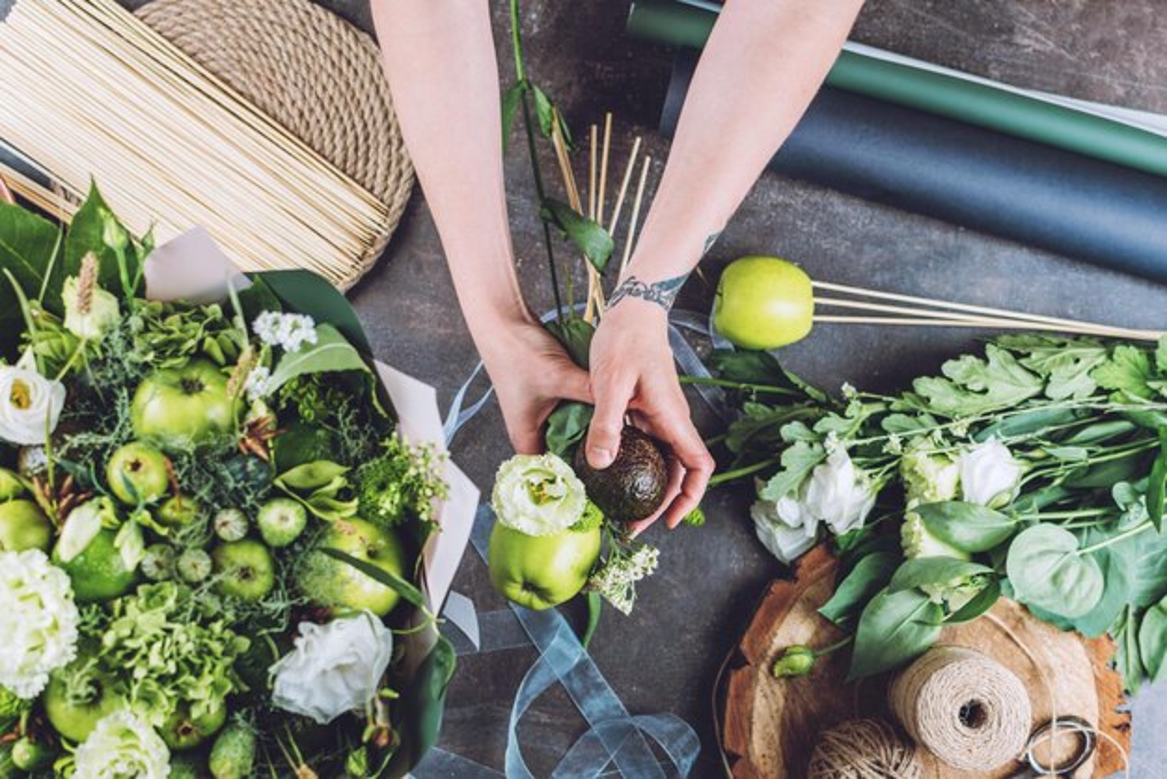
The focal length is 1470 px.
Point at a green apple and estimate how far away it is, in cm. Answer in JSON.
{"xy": [541, 565], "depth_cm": 94.6}
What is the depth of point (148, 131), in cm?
109.3
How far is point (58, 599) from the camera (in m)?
0.72
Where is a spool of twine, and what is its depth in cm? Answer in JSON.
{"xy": [962, 709], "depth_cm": 101.6}
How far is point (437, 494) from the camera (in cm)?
80.5
